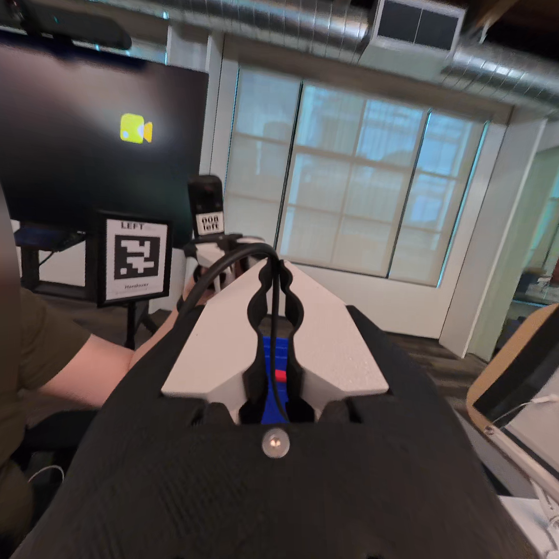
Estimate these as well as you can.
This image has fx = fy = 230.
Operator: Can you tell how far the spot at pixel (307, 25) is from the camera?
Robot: 187 centimeters
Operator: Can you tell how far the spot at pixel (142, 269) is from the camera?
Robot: 84 centimeters
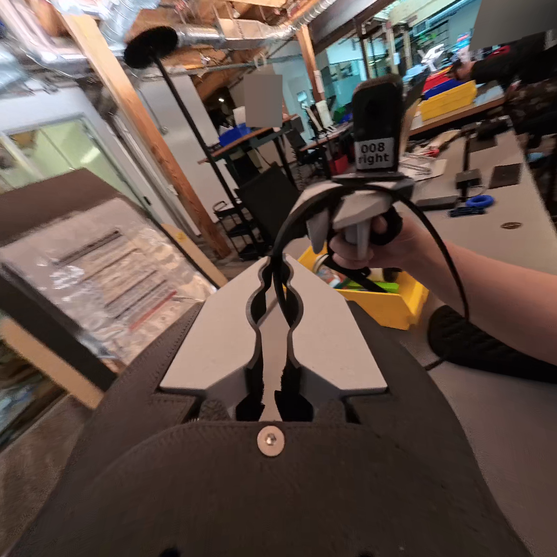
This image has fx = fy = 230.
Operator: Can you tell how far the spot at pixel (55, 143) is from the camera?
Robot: 329 centimeters
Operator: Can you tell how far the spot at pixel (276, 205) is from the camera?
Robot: 124 centimeters
